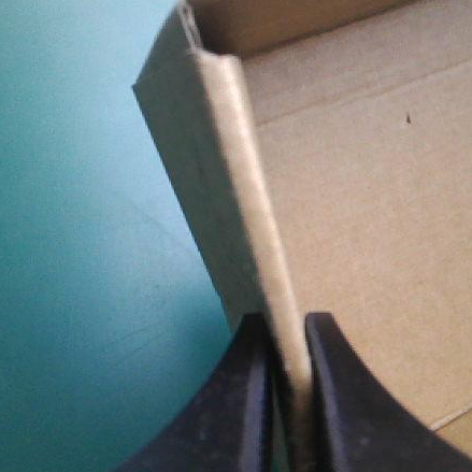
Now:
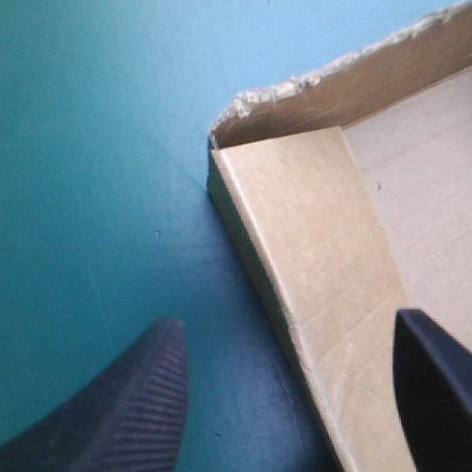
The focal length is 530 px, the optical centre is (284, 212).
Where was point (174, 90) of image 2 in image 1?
[152, 180]
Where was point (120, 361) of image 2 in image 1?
on the gripper
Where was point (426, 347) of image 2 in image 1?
on the gripper
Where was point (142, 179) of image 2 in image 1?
[129, 247]
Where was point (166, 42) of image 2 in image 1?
[144, 146]
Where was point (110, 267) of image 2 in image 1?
[105, 317]
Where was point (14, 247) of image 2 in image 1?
[28, 307]
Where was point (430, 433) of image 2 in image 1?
on the gripper
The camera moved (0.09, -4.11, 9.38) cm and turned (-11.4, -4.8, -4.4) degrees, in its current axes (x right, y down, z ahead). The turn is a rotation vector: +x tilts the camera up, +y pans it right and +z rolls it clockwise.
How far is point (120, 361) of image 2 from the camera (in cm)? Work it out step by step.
Match in image 1: it moves with the camera, so can't triangulate
Depth ≈ 9.6 cm
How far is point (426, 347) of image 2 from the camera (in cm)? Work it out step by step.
Match in image 1: it moves with the camera, so can't triangulate
Depth ≈ 9.7 cm
